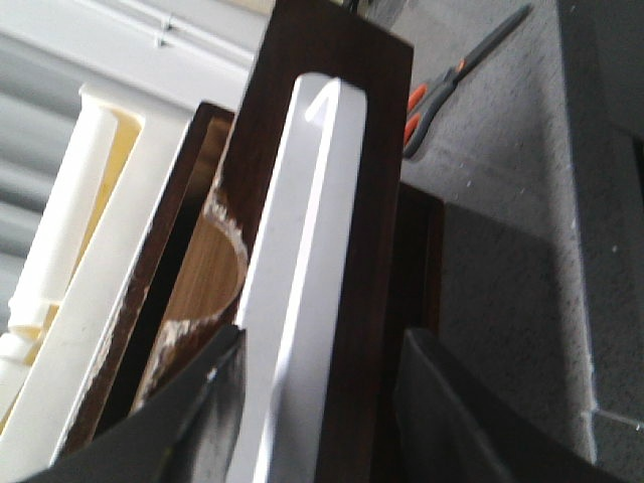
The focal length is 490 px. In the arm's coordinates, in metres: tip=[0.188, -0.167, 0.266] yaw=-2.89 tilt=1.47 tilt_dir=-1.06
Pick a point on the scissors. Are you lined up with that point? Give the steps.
Scissors: at (426, 101)
Spot straight below the gripper: (320, 362)
Error right in the image ~ -0.052 m (measured parallel to the ground, though from here the point appears right of the landing spot)
Error up in the image ~ 0.396 m
Image right, in the arm's axes = (cos(yaw), sin(yaw)) = (cos(-2.89), sin(-2.89)) = (-0.969, -0.249)
Image up, in the arm's axes = (-sin(yaw), cos(yaw)) = (0.249, -0.969)
Move = error right * image right + error up * image up = -0.052 * (-0.969, -0.249) + 0.396 * (0.249, -0.969) = (0.149, -0.371) m
Target = tip + move = (0.188, -0.167) + (0.149, -0.371) = (0.337, -0.538) m
Length of the move = sqrt(0.149**2 + (-0.371)**2) = 0.400 m
Lined up (within 0.02 m)? 0.400 >= 0.02, so no
